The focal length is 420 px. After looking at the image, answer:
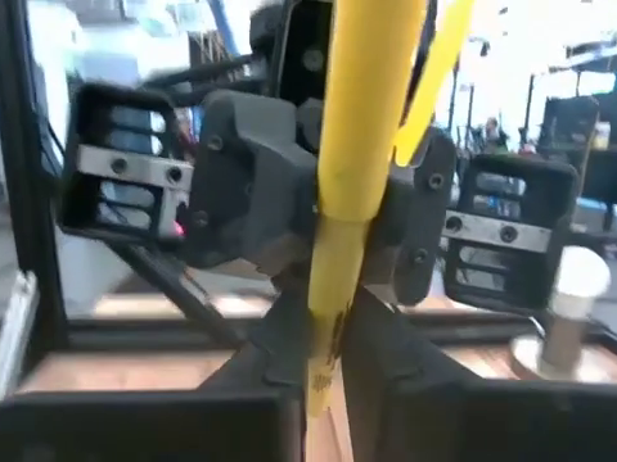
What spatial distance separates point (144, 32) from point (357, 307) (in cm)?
417.3

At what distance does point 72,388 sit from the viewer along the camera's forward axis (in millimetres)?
430

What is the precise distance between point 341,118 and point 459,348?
0.555 m

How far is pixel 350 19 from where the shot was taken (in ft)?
0.184

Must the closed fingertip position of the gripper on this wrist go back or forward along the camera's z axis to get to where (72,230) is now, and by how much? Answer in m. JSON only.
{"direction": "forward", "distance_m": 0.033}

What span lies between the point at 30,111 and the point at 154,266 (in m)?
0.216

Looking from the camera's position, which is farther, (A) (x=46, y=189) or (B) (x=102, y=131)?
(A) (x=46, y=189)

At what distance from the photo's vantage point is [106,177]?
152mm

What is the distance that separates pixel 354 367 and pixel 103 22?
4.305m

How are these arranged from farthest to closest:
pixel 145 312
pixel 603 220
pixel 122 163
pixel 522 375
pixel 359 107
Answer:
pixel 603 220 > pixel 145 312 > pixel 522 375 > pixel 122 163 > pixel 359 107

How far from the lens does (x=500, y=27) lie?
13.399ft

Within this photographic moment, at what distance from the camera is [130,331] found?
0.529 metres

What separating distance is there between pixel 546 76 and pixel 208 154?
4.868 m

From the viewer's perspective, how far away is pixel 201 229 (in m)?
0.131

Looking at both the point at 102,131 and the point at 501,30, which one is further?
the point at 501,30

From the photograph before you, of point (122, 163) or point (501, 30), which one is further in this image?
point (501, 30)

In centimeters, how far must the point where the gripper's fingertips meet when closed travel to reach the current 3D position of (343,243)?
3.3

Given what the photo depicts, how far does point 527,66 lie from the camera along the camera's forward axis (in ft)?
13.654

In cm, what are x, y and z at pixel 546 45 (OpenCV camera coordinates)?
(225.0, -175.9, 410.8)

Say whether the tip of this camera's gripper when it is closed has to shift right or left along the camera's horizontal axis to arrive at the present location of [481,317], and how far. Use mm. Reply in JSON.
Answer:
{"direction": "right", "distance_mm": 243}

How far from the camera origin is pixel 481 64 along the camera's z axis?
13.559ft

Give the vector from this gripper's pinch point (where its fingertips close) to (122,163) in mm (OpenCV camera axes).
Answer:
(-71, -44, 39)

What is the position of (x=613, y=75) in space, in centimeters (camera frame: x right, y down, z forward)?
(283.9, -145.7, 408.9)

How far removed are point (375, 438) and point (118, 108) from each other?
14.5 centimetres

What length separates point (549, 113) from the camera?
161.41 inches

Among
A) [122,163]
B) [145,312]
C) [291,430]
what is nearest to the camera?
[291,430]

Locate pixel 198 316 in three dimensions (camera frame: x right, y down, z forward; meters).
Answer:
(-0.136, 0.105, 0.506)
